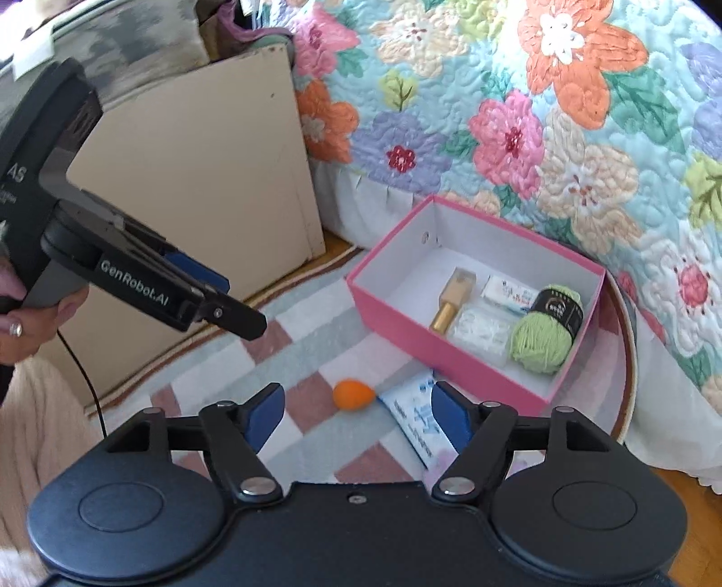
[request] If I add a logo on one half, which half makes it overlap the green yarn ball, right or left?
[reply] Right
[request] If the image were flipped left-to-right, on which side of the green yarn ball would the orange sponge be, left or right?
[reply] Right
